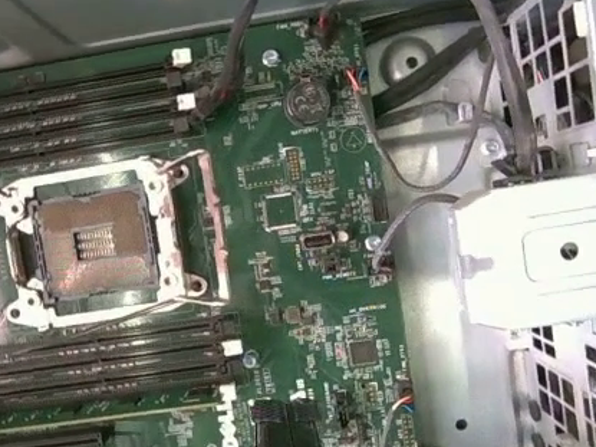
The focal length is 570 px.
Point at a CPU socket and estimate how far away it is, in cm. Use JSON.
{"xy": [94, 249], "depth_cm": 28.0}
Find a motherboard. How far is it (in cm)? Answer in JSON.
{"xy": [65, 275], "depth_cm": 28.1}
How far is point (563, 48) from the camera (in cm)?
20.9
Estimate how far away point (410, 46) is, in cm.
28.2
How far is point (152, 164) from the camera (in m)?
0.27
